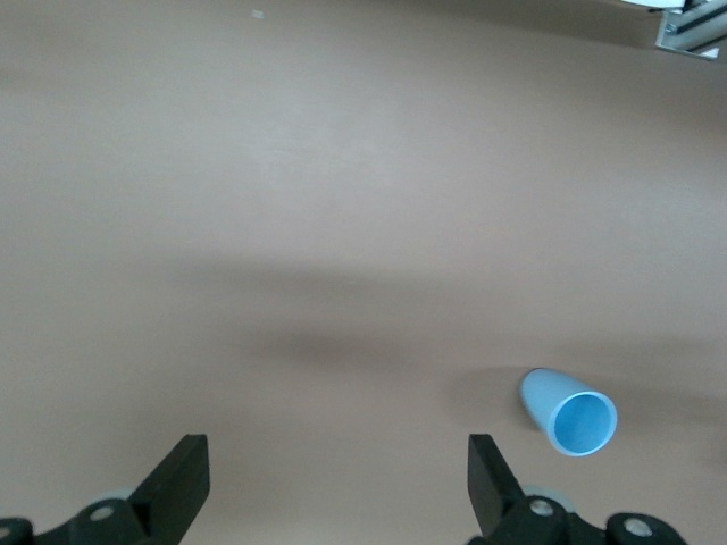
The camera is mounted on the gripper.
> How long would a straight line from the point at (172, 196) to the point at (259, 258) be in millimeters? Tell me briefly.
Best guess: 119mm.
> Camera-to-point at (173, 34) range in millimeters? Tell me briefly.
The camera is 463mm from the point at (173, 34).
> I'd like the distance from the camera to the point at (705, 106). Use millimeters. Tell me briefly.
541mm from the camera.
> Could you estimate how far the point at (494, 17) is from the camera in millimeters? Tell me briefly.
Close to 496mm.
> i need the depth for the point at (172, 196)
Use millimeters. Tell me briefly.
Roughly 497mm from the viewpoint.
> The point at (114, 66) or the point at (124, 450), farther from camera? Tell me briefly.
The point at (124, 450) is deeper.
